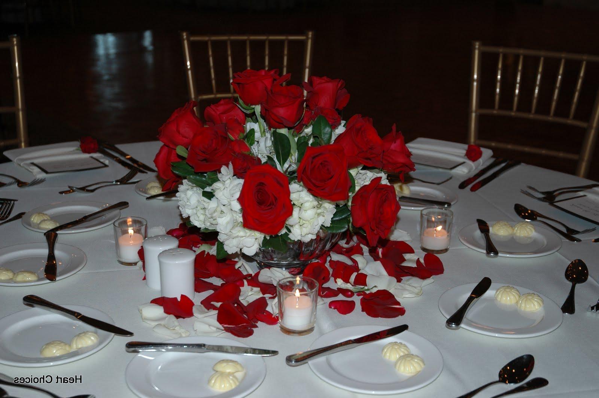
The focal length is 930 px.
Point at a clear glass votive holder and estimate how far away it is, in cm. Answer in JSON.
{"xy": [297, 305], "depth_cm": 122.1}
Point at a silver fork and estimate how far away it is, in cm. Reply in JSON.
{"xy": [109, 182], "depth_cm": 174.5}
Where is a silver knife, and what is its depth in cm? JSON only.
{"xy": [195, 348], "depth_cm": 116.7}
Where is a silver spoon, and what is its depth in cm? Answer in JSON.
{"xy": [533, 217], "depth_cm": 158.6}
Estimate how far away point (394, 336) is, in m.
1.207
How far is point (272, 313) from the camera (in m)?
1.276
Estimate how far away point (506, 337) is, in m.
1.216
